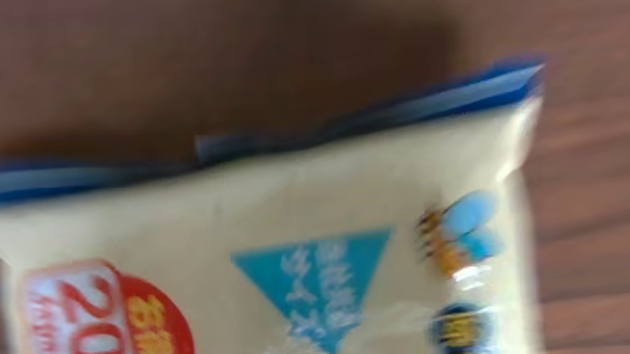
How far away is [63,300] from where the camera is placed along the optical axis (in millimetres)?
108

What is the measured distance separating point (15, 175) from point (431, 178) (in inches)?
3.44

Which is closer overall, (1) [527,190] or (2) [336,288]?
(2) [336,288]

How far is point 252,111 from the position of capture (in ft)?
0.48

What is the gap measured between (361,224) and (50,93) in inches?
3.57

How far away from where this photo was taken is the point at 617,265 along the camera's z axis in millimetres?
152

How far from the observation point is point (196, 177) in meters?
0.11

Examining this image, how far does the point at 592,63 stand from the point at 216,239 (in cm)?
12.6

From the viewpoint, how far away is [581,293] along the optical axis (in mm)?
150

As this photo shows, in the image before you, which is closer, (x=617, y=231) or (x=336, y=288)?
(x=336, y=288)

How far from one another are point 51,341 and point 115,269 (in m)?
0.02

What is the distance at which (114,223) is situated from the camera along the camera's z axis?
0.362 ft

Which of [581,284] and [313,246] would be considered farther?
[581,284]

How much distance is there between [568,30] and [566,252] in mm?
67

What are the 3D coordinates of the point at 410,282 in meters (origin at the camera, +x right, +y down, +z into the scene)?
(0.019, 0.021, 0.107)

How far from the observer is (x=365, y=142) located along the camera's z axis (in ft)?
0.37

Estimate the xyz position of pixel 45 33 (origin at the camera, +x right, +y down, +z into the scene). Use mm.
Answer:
(-70, -37, 145)

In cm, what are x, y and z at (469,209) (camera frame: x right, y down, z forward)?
(3.2, 0.7, 10.9)

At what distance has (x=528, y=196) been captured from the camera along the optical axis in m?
0.15

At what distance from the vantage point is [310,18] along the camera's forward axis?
0.504ft
